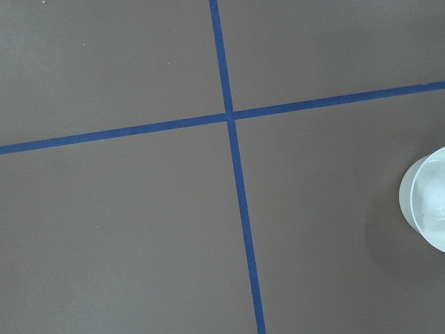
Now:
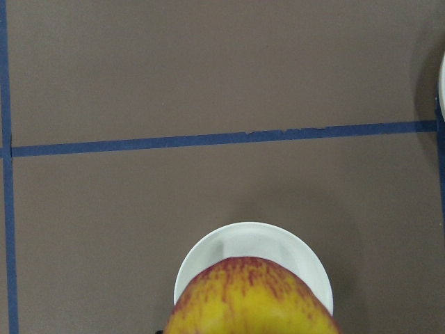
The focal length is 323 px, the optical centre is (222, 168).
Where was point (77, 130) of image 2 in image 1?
[288, 93]
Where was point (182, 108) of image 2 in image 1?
[372, 69]
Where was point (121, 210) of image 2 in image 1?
[331, 153]
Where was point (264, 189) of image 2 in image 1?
[440, 126]
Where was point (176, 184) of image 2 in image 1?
[373, 128]
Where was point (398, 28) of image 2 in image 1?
out of view
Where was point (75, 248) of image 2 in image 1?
[296, 186]
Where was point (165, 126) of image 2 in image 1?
[359, 85]
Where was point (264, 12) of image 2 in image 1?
out of view
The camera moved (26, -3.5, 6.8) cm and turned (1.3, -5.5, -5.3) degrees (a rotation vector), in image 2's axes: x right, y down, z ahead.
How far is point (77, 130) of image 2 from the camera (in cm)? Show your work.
Match in image 1: (288, 93)
Lens distortion: small
With the camera's turn undone = (288, 93) rotated by (-1.3, 5.5, 5.3) degrees = (327, 107)
Parallax in x = 327 - 77 = 250 px
Pixels from centre = 327 - 222 = 105 px
Depth = (focal length · move right - pixels from centre · move ahead) / parallax = (323 · 26 - 105 · 6.8) / 250 = (8398 - 714) / 250 = 7684 / 250 = 30.7 cm
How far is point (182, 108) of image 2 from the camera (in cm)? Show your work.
Match in image 1: (372, 69)
Lens distortion: small
With the camera's turn undone = (372, 69) rotated by (-1.3, 5.5, 5.3) degrees = (419, 88)
Parallax in x = 419 - 182 = 237 px
Pixels from centre = 419 - 222 = 197 px
Depth = (focal length · move right - pixels from centre · move ahead) / parallax = (323 · 26 - 197 · 6.8) / 237 = (8398 - 1339.6) / 237 = 7058.4 / 237 = 29.8 cm
